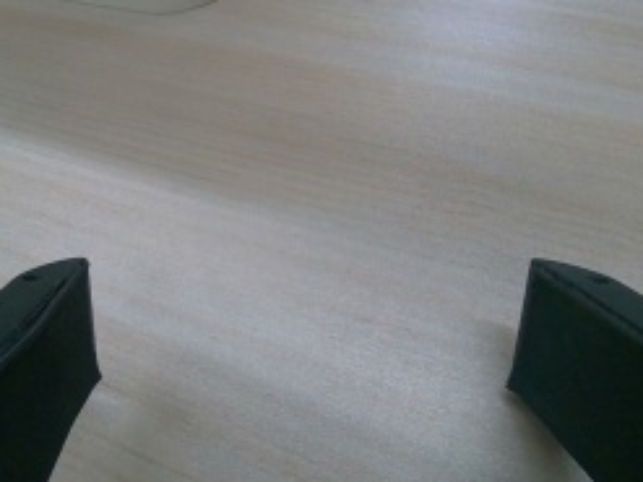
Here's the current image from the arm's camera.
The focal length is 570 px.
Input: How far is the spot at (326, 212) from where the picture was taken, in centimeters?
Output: It's roughly 13.0 cm from the lens.
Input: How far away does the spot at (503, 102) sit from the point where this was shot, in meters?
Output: I'd say 0.143 m.
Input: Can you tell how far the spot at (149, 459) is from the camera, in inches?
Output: Somewhere near 4.1 in.
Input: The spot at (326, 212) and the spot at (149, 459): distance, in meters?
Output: Somewhere around 0.064 m.
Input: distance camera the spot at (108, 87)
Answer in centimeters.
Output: Roughly 15.3 cm.
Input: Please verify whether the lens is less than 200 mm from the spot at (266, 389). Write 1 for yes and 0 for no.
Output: 1
